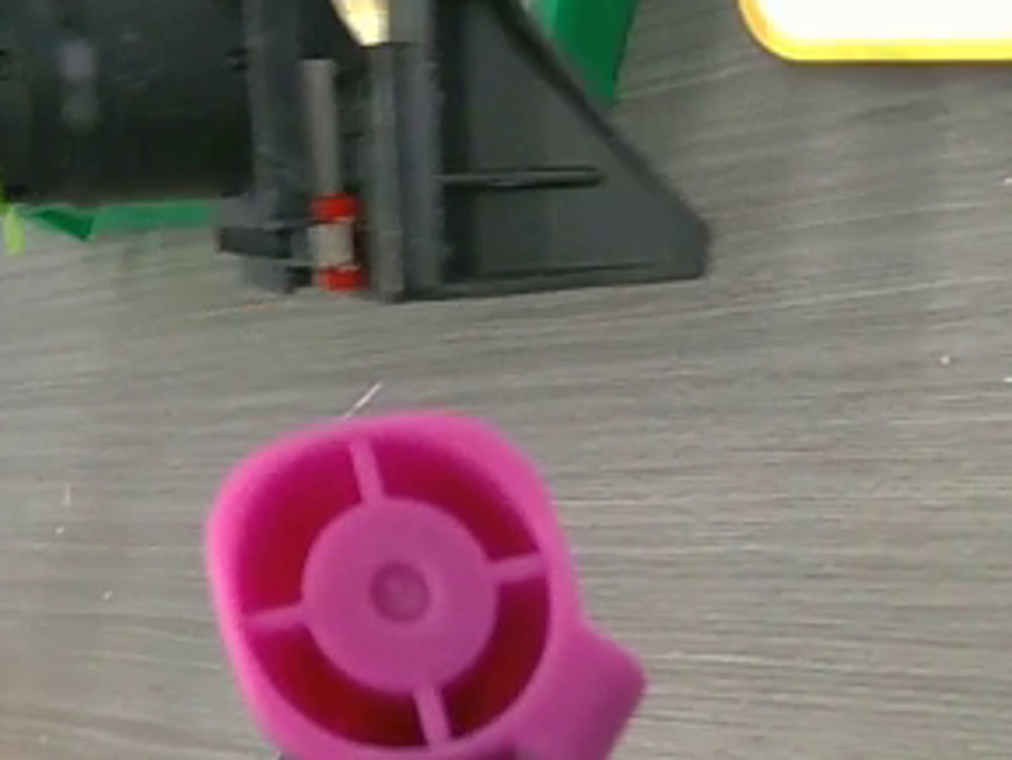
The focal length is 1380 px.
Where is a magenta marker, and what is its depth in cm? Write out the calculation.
Position in the image: (418, 656)
Edges: (261, 720), (568, 558)
Apparent size = √((568 − 261)² + (720 − 558)²) = 347 px
True size ≈ 1.8 cm
Depth = focal length × true size / apparent size = 1380 × 1.8 / 347 = 7.2 cm
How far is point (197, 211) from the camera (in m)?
0.641
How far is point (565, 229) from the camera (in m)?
0.299
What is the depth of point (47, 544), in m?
0.665
